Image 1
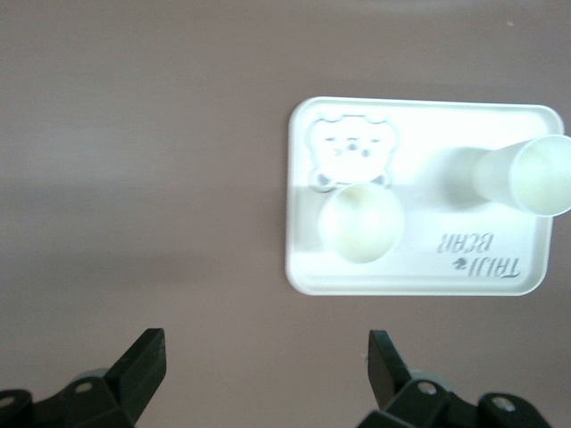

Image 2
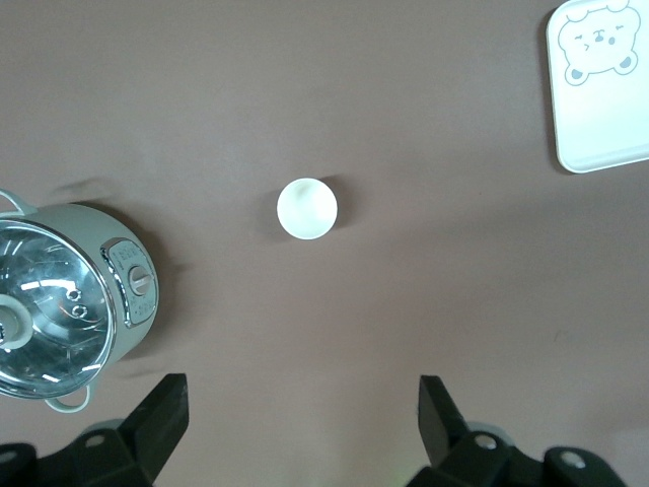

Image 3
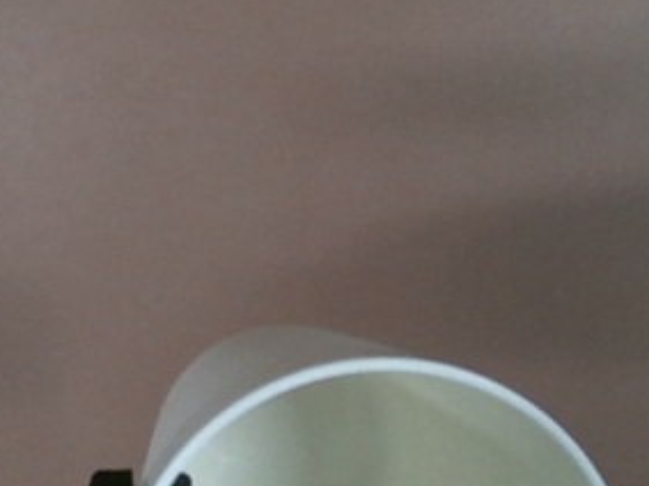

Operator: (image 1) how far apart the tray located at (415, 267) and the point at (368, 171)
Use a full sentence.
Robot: A string stretched from the tray located at (415, 267) to the point at (368, 171) would measure 0.129 metres.
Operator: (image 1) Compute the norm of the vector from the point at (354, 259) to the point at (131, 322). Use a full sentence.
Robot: distance from the point at (354, 259) to the point at (131, 322) is roughly 0.273 metres
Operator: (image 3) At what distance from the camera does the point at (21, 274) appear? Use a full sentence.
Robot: In camera coordinates, the point at (21, 274) has a depth of 0.388 metres.
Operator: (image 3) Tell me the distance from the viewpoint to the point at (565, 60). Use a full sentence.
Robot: The point at (565, 60) is at a depth of 0.403 metres.
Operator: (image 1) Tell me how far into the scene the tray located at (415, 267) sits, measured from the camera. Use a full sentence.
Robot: Relative to the camera, the tray located at (415, 267) sits at a depth of 0.410 metres.
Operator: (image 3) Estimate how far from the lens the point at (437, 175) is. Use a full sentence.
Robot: The distance between the lens and the point at (437, 175) is 0.404 metres.
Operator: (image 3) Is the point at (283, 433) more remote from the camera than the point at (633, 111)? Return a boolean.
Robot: false
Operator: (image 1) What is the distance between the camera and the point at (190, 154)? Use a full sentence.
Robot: Along the camera's viewing axis, the point at (190, 154) is 0.384 metres out.
